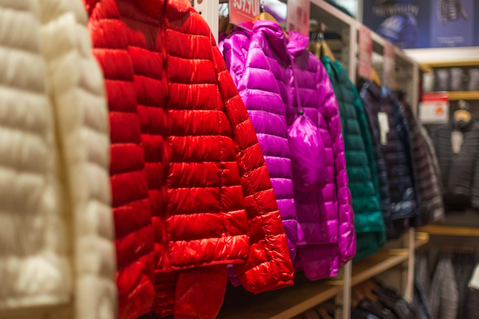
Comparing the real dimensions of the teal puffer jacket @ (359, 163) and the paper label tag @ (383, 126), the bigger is the teal puffer jacket.
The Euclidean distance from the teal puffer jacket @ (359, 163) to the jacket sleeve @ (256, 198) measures 0.7 m.
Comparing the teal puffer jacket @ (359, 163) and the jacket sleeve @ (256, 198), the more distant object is the teal puffer jacket.
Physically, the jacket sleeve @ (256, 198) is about 0.6 m in length.
